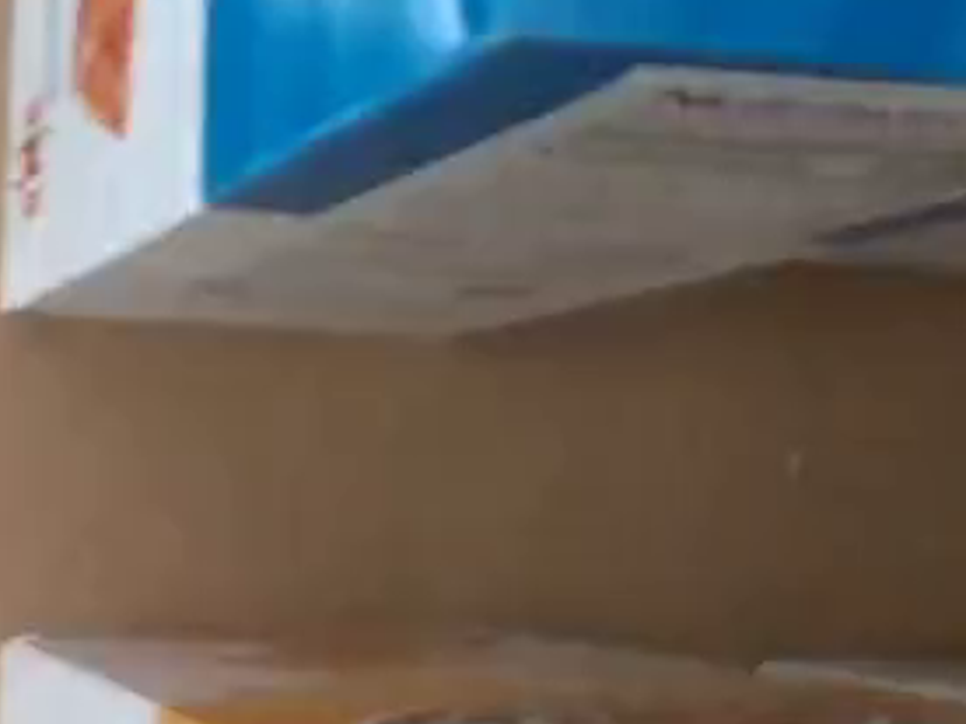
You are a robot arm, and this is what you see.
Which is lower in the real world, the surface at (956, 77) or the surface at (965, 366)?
the surface at (965, 366)
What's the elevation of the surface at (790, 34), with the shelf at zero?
approx. 8.4 inches
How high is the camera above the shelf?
approx. 12.9 inches
